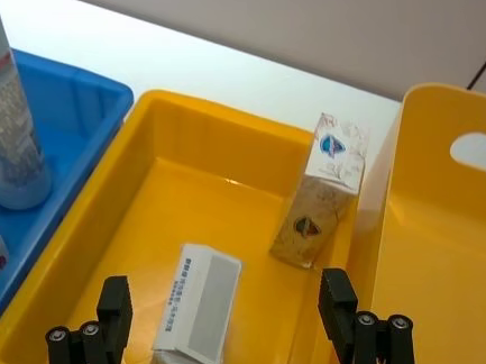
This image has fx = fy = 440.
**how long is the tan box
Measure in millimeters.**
Estimated 111 mm.

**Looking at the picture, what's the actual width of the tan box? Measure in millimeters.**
Somewhere near 31 mm.

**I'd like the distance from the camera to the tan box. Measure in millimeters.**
That's 290 mm.

